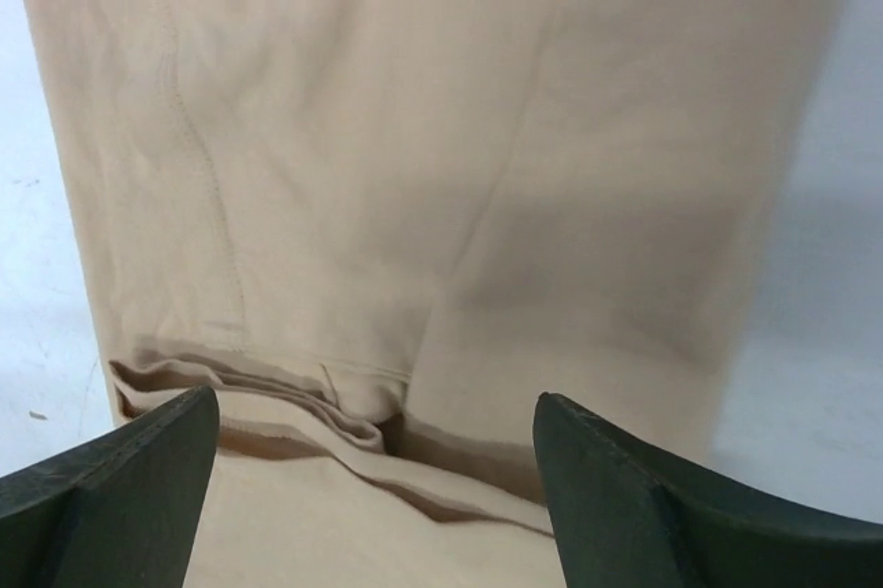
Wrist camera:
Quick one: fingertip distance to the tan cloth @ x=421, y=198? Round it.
7 centimeters, roughly.

